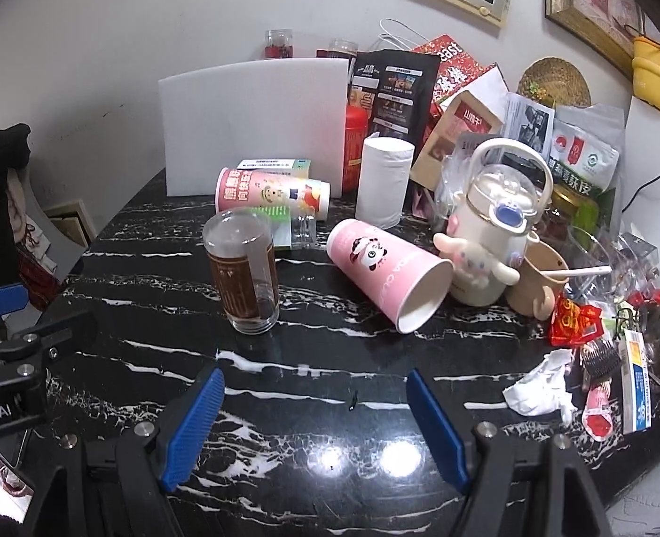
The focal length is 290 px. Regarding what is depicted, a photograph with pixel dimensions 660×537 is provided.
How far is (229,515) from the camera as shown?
156 mm

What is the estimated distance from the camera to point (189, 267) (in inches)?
14.37

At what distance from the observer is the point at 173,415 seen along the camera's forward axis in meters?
0.07

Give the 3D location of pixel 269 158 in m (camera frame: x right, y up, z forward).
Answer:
(-0.103, 0.193, 0.473)

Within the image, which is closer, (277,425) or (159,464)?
(159,464)

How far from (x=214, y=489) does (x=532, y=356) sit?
374 mm

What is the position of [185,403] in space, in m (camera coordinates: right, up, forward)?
(-0.049, -0.045, 0.081)

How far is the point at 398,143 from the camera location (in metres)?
0.39

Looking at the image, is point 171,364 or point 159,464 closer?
point 159,464

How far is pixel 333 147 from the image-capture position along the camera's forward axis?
0.45 meters

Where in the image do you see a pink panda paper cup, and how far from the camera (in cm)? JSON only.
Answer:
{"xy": [387, 276], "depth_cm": 27.5}

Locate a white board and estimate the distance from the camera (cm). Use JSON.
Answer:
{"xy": [251, 126], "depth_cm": 43.9}

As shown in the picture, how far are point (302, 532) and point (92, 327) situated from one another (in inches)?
8.13

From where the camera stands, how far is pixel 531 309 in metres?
0.31

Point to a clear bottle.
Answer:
(295, 229)

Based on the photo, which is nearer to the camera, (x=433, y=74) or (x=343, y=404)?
(x=343, y=404)

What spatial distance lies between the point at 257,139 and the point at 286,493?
0.50 meters

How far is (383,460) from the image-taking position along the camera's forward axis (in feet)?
0.67

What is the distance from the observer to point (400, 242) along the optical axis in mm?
300

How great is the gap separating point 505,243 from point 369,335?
175 millimetres
